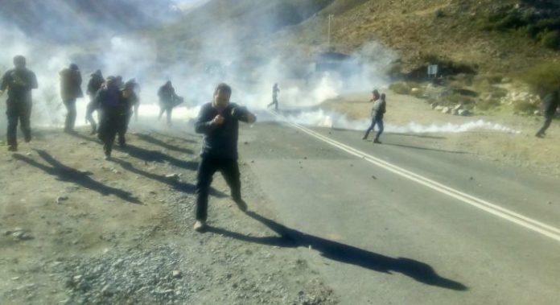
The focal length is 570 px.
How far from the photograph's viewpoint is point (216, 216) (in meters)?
7.18

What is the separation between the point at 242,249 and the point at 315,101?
35.3 metres

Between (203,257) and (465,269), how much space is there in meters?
2.51

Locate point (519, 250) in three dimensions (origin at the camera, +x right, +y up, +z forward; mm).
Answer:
(2540, -1042, 6051)

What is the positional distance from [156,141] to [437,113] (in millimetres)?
18455

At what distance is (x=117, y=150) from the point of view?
1197 cm

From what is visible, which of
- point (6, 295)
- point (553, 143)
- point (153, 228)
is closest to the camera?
point (6, 295)

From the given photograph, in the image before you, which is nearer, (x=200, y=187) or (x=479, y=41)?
(x=200, y=187)

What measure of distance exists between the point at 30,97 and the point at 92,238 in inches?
224

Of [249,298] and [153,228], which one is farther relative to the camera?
[153,228]

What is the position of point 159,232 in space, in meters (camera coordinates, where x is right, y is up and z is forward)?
(-1.33, -0.89, 6.32)

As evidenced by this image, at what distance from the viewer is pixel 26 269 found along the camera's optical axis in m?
4.91

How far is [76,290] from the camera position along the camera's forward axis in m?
4.57

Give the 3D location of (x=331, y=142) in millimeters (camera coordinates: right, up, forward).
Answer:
(1470, 301, 16406)

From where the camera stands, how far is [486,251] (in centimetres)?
600

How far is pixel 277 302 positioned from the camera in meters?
4.55

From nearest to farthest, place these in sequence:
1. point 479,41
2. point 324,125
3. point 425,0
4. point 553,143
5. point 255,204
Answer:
point 255,204 → point 553,143 → point 324,125 → point 479,41 → point 425,0

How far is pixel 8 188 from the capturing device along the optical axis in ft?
25.4

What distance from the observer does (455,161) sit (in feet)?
44.9

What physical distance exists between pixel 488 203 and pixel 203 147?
4523 millimetres

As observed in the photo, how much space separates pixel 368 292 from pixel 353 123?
20505mm

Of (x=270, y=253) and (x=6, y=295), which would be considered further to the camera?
(x=270, y=253)

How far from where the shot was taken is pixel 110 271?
5008 mm
